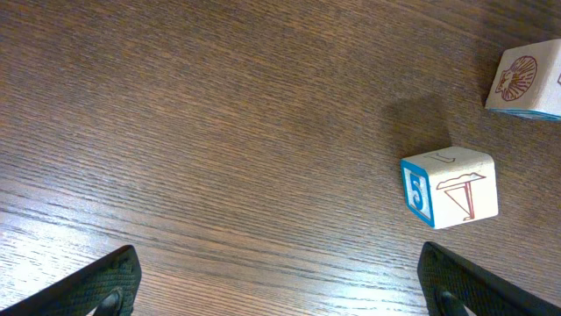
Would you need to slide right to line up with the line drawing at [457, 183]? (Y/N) Y
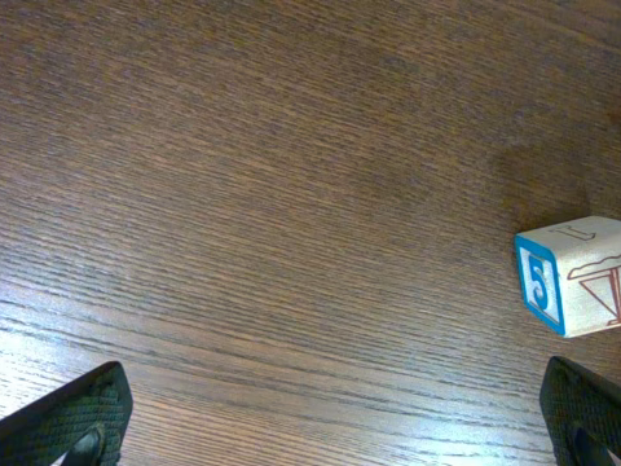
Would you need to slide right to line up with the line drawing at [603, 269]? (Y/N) Y
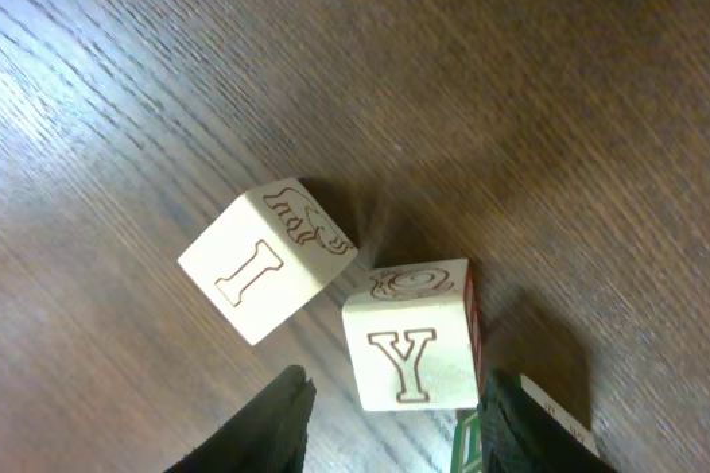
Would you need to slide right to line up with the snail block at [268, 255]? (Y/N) N
